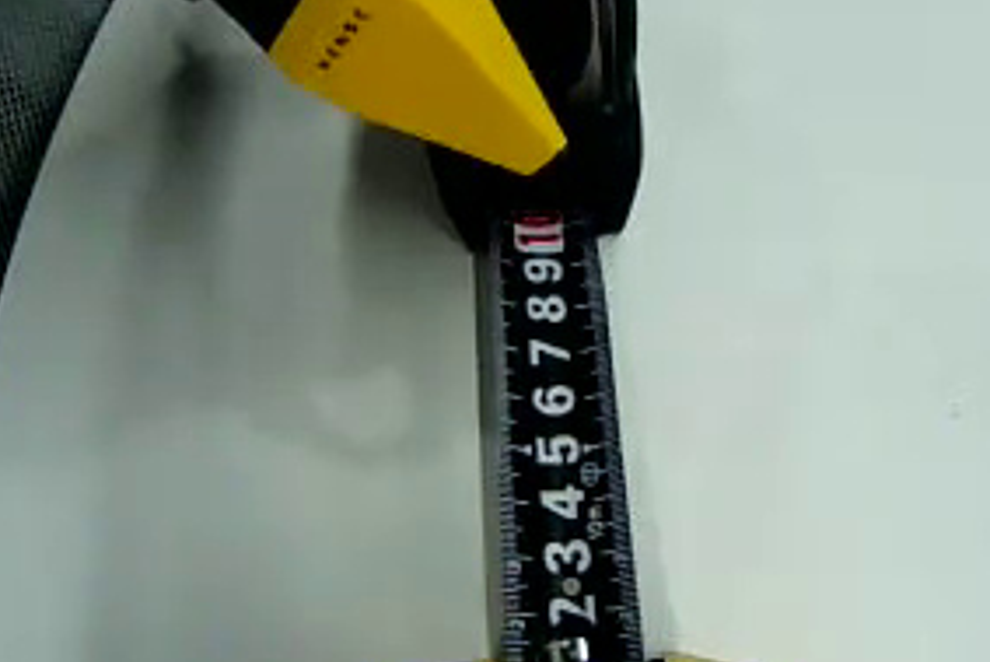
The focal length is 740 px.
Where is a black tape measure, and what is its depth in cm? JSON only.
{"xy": [571, 628], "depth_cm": 11.5}
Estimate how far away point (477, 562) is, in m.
0.134
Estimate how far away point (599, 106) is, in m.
0.138
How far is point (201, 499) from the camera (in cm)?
14.3
